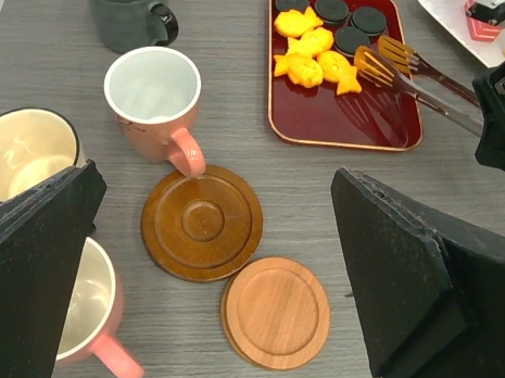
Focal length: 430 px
[request] After mirroring the image top-to-bottom, on which side of the gripper, left or right, would the yellow sweet at (292, 22) sit?
(A) right
(B) left
[reply] (A)
[request] Is the dark red tray at (377, 118) neither left of the centre nor in the exact middle of the photo?
(A) no
(B) yes
[reply] (B)
